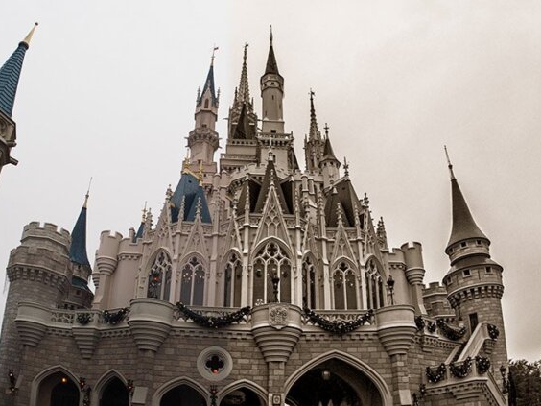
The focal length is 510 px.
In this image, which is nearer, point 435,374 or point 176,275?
point 435,374

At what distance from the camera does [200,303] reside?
2970 cm

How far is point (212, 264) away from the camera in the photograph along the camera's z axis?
30.2 m

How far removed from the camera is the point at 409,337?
2246cm

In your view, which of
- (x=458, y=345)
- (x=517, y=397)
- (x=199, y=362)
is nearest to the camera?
(x=199, y=362)

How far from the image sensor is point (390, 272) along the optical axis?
113 feet

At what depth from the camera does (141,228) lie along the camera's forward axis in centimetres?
3741

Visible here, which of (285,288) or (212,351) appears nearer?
(212,351)

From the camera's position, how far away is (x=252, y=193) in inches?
1410

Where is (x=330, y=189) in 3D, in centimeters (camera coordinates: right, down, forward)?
(431, -93, 3770)

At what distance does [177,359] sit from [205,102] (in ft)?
114

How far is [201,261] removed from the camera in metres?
30.7

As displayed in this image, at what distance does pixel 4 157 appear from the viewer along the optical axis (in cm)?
1477

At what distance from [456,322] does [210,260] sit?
16.4 metres

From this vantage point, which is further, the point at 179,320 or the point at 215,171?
the point at 215,171

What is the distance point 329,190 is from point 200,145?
1661 cm

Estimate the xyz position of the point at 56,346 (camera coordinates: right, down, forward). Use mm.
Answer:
(-10241, 6823, 23513)

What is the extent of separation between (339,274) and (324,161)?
44.7ft

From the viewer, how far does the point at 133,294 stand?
31.8m

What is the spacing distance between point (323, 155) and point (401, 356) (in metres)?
23.3

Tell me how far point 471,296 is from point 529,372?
14.9 meters

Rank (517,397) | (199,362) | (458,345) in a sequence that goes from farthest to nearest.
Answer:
1. (517,397)
2. (458,345)
3. (199,362)

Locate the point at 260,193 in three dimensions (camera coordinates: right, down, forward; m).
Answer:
(-0.71, -0.59, 33.40)
